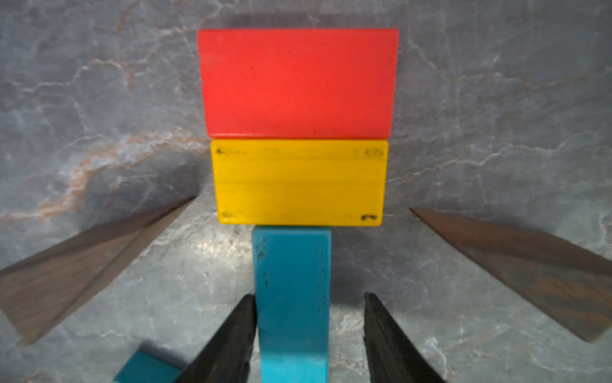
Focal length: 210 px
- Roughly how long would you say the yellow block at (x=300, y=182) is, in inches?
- I'd say 2 inches.
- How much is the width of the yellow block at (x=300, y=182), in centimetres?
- That'd be about 3 centimetres.
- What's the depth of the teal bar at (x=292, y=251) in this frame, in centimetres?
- Roughly 8 centimetres from the viewpoint.
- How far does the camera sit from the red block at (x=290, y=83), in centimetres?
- That's 7 centimetres.
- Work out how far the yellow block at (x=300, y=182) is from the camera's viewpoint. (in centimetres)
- The yellow block at (x=300, y=182) sits about 7 centimetres away.
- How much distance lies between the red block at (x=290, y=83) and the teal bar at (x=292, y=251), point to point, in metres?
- I get 0.05 metres.
